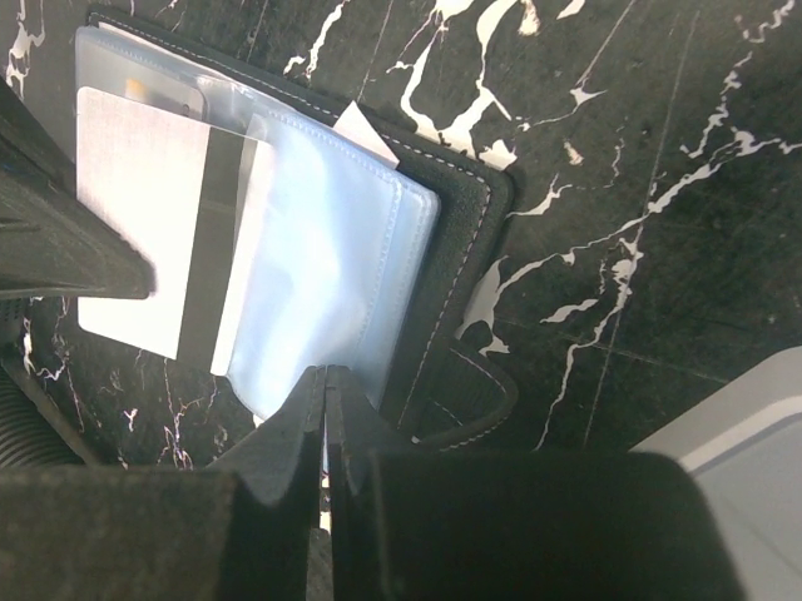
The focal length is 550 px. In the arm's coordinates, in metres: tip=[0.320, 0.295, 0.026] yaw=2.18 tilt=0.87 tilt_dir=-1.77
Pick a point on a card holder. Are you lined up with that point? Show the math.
Card holder: at (447, 401)
Spot straight below the gripper: (349, 363)
Error right in the picture ≈ 0.031 m
Error up in the picture ≈ -0.002 m
Picture right, in the arm's axes = (cos(yaw), sin(yaw)) = (cos(2.18), sin(2.18)) = (-0.572, 0.820)
Picture up, in the arm's axes = (-sin(yaw), cos(yaw)) = (-0.820, -0.572)
Move = error right × picture right + error up × picture up = 0.031 × (-0.572, 0.820) + (-0.002) × (-0.820, -0.572) = (-0.016, 0.027) m
New position = tip + move = (0.320, 0.295) + (-0.016, 0.027) = (0.304, 0.322) m
Distance to move = √((-0.016)² + 0.027²) = 0.031 m
Lined up (within 0.02 m)? 0.031 ≥ 0.02, so no
